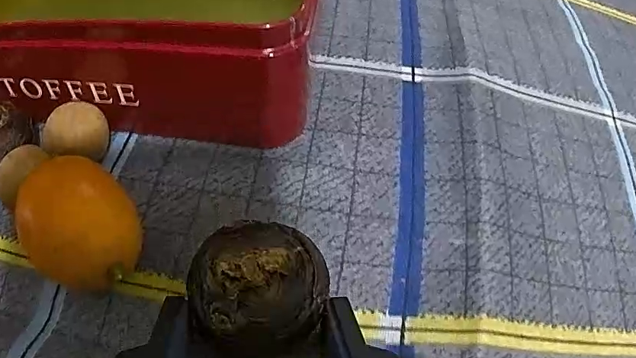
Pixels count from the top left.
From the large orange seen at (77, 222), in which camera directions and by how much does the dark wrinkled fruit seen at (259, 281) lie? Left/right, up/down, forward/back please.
Right: 48 millimetres; down: 13 millimetres; back: 10 millimetres.

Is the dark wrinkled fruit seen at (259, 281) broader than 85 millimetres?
Nope.

